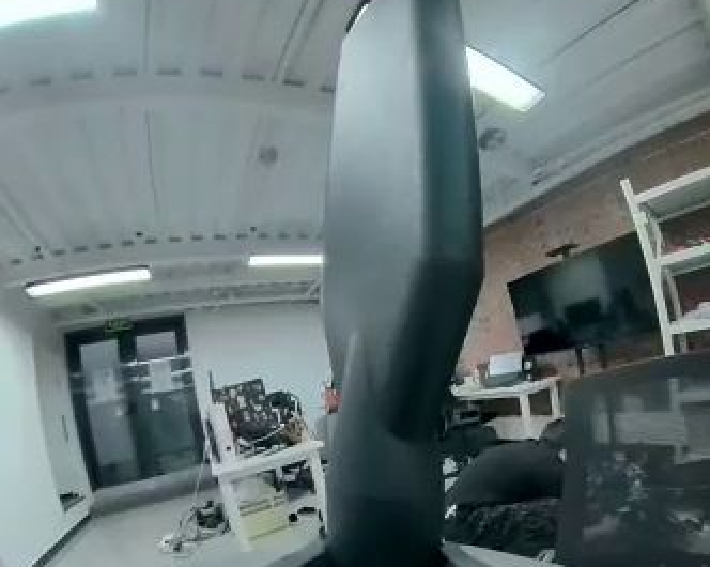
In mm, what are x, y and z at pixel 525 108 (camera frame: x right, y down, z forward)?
(1086, -1240, 2030)

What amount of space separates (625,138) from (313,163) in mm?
2841

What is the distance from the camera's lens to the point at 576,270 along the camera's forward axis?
2.442 meters

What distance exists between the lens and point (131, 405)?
443.1 cm

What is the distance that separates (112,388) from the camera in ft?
14.482

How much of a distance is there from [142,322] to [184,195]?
121.00 inches

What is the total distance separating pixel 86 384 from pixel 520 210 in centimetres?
660.0

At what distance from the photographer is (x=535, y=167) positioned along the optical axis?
3.318 m

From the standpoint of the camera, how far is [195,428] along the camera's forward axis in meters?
4.685

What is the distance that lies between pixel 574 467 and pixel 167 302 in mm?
5661

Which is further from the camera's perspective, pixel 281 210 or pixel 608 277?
pixel 281 210

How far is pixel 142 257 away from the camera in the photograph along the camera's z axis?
3.621m

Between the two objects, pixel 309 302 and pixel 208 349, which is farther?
pixel 309 302

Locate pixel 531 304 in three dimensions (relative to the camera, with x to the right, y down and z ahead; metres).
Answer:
(1.641, 0.130, 2.818)

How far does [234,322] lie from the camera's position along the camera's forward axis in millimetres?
5490

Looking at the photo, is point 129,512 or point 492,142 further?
point 129,512

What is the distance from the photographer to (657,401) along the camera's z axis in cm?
40.9

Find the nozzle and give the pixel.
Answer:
(390, 262)
